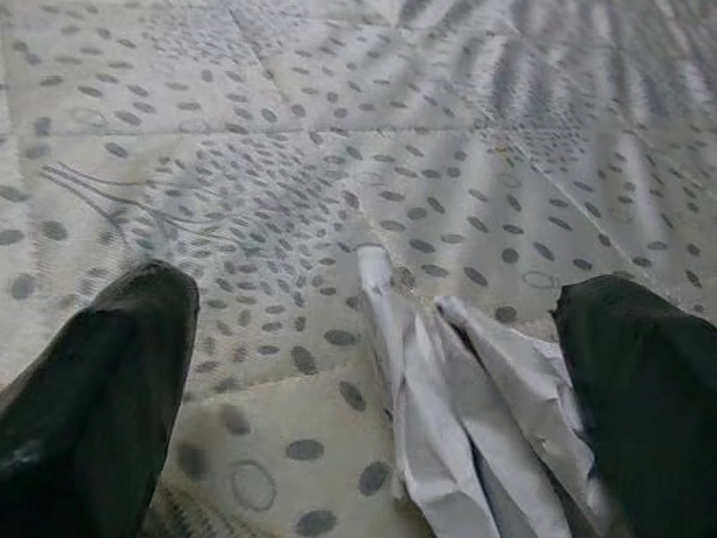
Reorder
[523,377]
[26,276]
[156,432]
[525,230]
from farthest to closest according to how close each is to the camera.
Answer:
[525,230] > [26,276] > [523,377] > [156,432]

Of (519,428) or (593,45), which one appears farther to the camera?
(593,45)

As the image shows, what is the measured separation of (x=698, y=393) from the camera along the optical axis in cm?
6.6

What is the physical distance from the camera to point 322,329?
14.8cm

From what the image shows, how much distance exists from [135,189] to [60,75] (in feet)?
0.219

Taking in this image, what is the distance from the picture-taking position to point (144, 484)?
0.077 metres

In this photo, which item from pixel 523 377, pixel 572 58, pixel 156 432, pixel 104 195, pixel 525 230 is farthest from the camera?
pixel 572 58

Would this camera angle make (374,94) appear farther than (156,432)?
Yes

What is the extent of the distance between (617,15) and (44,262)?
0.511m

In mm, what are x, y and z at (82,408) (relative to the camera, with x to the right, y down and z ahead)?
(-30, 15, 59)

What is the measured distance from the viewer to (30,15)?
0.217 m

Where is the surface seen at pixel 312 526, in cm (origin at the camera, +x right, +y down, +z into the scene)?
(-0.9, 5.2, 11.2)

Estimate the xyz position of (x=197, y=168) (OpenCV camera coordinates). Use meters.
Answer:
(-0.052, -0.032, 0.179)

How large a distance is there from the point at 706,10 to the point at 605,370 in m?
0.704

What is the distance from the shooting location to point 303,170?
0.195 metres

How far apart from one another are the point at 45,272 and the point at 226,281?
0.044 meters

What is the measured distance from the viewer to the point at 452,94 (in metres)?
0.273

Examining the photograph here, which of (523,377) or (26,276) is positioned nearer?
(523,377)

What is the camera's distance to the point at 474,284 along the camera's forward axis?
17.8 cm

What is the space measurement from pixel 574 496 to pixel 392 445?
45 millimetres

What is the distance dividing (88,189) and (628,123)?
0.924ft

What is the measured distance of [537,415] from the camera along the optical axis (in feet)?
0.329

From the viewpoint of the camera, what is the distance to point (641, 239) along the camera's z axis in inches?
9.01
